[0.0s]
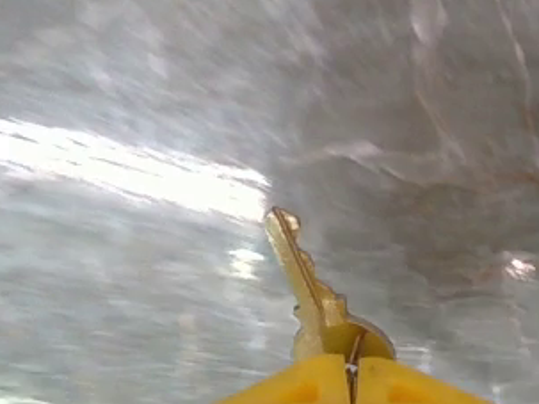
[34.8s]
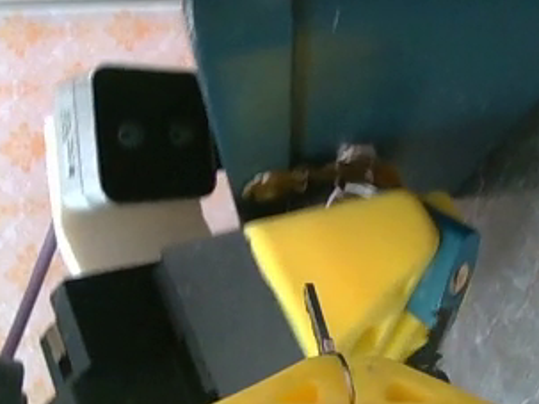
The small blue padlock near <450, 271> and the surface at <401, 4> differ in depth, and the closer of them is the surface at <401, 4>.
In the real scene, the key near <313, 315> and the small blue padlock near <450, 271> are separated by 0.032 metres, point to point.
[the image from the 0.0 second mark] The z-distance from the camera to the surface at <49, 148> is 0.116 metres.
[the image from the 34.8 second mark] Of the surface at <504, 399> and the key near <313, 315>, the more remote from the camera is the surface at <504, 399>.
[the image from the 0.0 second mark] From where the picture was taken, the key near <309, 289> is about 0.112 metres away.
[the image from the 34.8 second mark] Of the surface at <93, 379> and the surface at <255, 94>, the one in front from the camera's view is the surface at <255, 94>.
